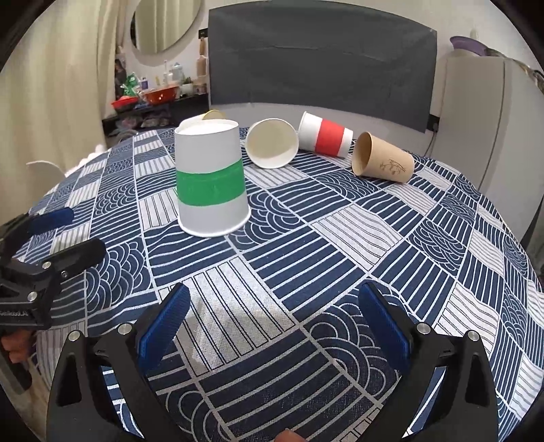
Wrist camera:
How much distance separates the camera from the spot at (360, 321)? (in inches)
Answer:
4.8in
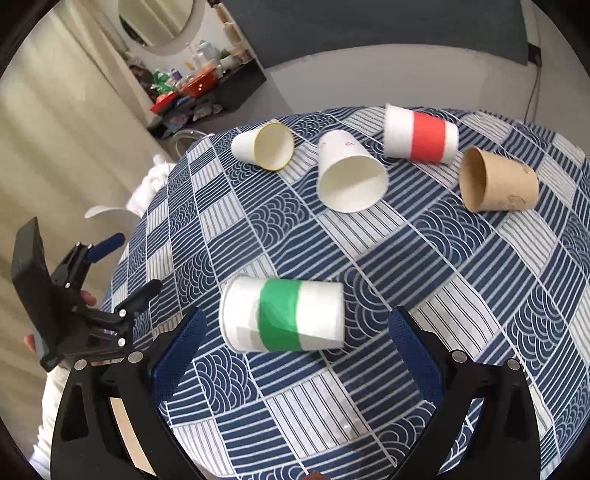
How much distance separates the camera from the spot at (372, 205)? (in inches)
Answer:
9.6in
